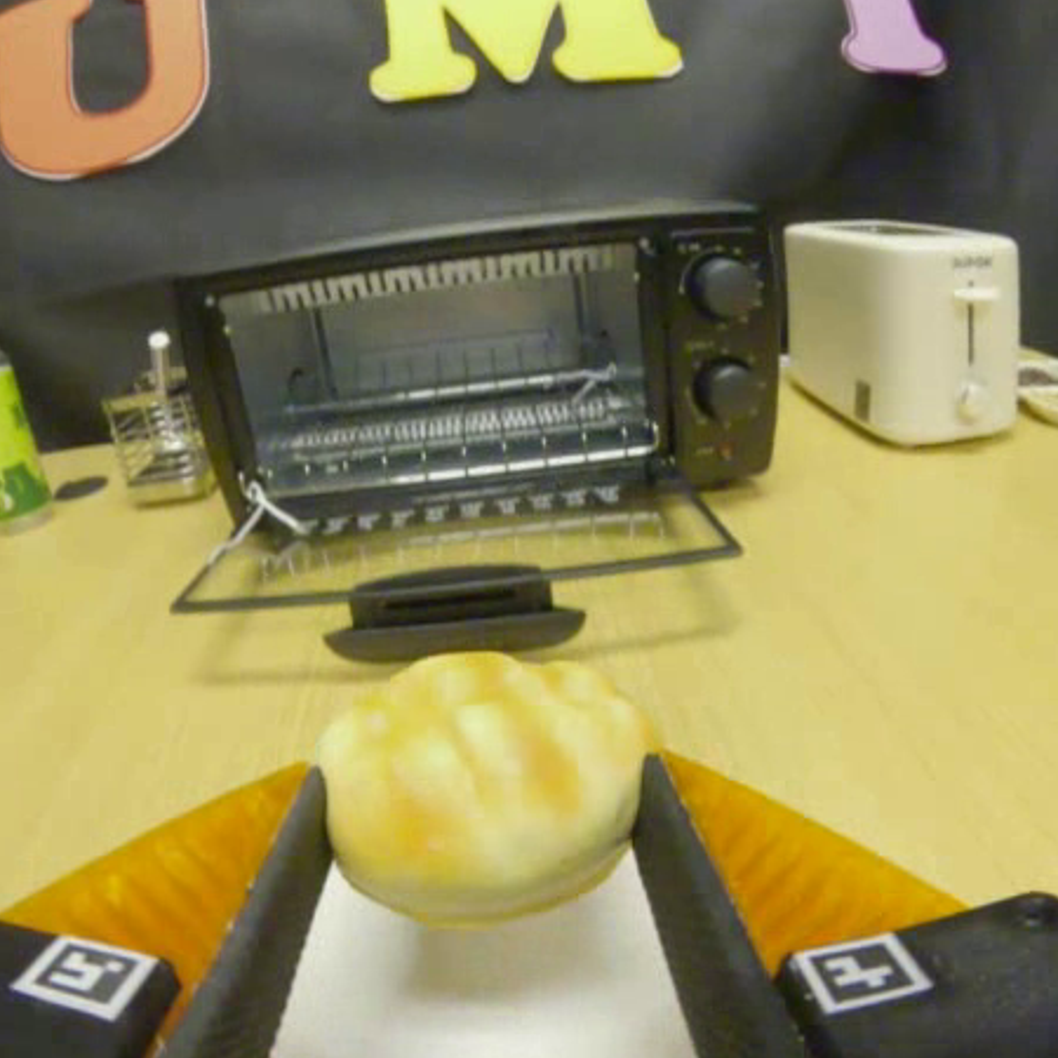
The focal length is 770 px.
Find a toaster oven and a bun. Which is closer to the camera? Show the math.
Toaster oven: at (480, 393), depth ≈ 60.8 cm
Bun: at (480, 762), depth ≈ 13.0 cm
Comparison: 13.0 < 60.8
Answer: bun
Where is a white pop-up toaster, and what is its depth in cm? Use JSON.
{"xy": [899, 288], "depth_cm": 42.7}
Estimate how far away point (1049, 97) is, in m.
0.687
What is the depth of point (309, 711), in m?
0.307
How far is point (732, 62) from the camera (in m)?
0.691
